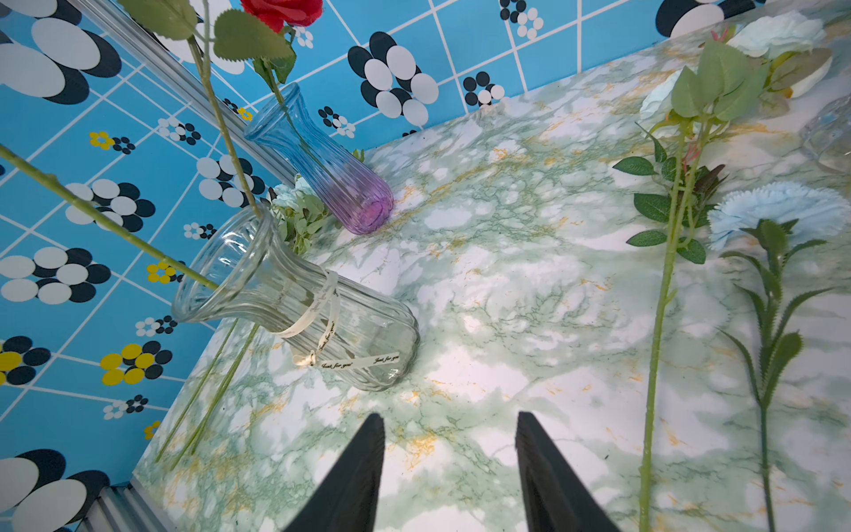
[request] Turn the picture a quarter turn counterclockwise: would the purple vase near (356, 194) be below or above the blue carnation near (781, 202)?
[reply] Below
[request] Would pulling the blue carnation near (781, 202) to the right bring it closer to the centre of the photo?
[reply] No
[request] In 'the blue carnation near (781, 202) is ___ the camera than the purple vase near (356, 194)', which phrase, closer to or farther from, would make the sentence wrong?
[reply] Farther from
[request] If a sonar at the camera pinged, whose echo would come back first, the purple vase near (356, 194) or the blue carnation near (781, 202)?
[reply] The blue carnation
